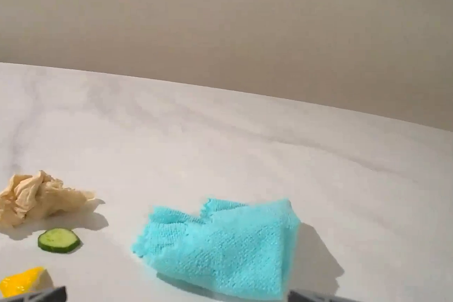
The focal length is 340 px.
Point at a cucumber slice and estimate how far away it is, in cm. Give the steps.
Position in the image: (57, 238)
Edges: (38, 240), (79, 240)
Apparent size = 79 - 38 = 41 px
True size: about 3.1 cm
Distance = focal length * true size / apparent size = 340 * 3.1 / 41 = 25.7 cm
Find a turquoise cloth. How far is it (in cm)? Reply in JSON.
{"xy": [235, 248], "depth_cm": 22.8}
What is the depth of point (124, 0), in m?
0.878
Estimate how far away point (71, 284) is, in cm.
22.3
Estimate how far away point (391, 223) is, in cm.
33.4
